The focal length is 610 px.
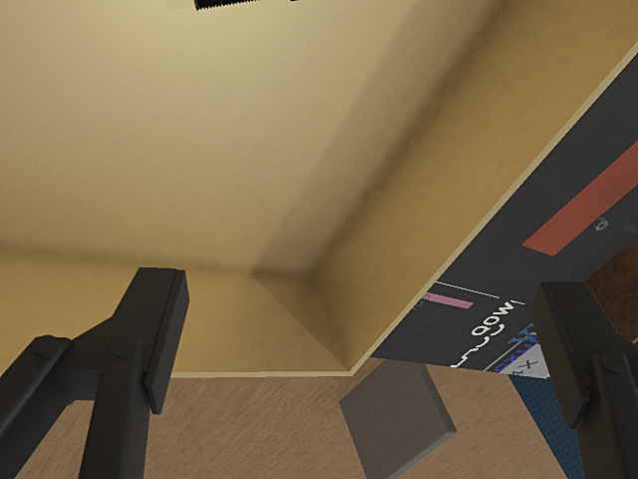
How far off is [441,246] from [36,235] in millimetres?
206

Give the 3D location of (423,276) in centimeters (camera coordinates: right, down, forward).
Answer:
(5.5, 2.0, 32.3)

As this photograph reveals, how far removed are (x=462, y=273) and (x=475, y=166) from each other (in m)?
0.19

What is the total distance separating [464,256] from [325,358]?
15.0 centimetres

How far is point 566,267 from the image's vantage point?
0.52 meters

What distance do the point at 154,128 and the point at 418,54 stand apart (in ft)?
0.43

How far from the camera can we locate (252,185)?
33.1 centimetres

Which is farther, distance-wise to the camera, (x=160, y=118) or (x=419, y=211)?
(x=419, y=211)

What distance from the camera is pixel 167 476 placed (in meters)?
2.54

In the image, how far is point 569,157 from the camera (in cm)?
40.6

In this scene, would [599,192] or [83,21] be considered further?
[599,192]

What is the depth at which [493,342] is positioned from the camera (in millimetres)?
585

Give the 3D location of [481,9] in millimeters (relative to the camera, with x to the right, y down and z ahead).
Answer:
(78, -110, 293)

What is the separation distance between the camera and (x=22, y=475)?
7.075ft

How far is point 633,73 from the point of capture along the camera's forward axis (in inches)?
14.38

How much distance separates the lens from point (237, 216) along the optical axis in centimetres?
34.5

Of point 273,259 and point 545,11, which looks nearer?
point 545,11
